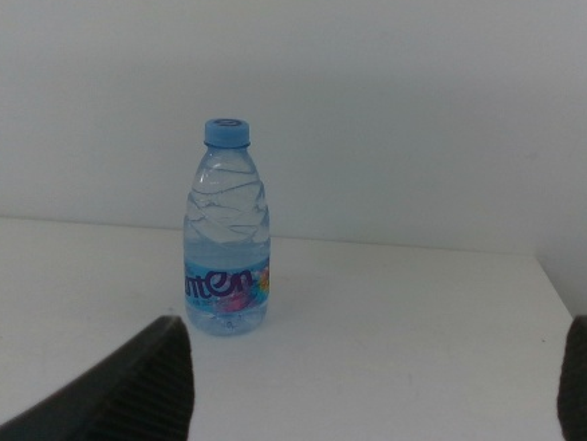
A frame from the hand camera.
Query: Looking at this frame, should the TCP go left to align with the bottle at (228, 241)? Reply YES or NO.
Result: YES
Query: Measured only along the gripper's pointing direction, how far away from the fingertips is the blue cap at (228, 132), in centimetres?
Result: Roughly 32.1cm.
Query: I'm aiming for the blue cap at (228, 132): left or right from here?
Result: From what I can see, left.
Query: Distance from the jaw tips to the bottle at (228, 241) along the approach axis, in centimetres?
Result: 30.7cm forward.
